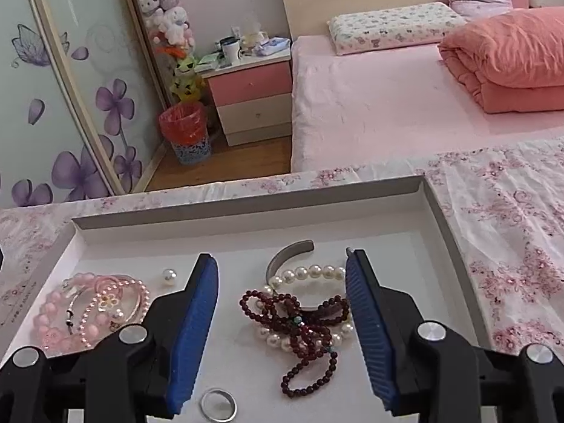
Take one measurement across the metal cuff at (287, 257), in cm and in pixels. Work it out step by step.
Real span ≈ 4.2 cm
Edges: (266, 273), (311, 240)
Span in pixels = √((311 - 266)² + (273 - 240)²) = 56 px
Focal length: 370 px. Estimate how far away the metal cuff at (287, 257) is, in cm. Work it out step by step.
Distance = focal length · real span / span in pixels = 370 · 4.2 / 56 = 27.8 cm
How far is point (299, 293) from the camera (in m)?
0.240
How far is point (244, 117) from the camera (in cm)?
199.4
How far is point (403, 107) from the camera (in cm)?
111.6
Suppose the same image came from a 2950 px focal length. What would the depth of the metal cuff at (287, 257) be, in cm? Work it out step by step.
Distance = focal length · real span / span in pixels = 2950 · 4.2 / 56 = 221.2 cm
